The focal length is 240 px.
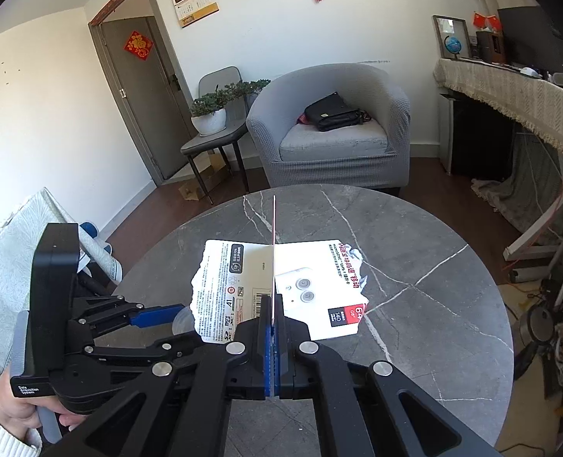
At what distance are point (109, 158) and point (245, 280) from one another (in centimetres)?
232.7

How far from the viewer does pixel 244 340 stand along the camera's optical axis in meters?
0.086

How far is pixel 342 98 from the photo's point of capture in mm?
1193

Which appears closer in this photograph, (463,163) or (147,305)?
(147,305)

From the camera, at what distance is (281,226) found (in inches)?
12.35

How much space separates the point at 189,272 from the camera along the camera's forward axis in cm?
28.6

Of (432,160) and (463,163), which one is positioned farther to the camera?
(432,160)

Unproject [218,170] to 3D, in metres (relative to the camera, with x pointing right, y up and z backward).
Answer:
(-0.484, 0.450, -1.765)

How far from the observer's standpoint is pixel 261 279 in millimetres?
150

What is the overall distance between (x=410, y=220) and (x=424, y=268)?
0.074 metres

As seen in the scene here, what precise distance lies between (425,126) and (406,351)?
5.259 ft

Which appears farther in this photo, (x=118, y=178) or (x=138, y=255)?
(x=118, y=178)

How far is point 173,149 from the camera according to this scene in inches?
94.24

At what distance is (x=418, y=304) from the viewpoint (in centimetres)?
17.7

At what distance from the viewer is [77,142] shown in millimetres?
1375

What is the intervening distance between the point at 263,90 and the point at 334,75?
43.2cm

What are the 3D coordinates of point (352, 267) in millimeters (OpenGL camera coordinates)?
(49, -27, -158)

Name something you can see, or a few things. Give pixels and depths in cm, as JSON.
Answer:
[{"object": "translucent plastic lid", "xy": [182, 320], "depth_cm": 20.6}, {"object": "thin white printed cardboard package", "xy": [273, 249], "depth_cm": 16.0}, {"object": "black bag", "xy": [330, 111], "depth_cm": 110.2}]
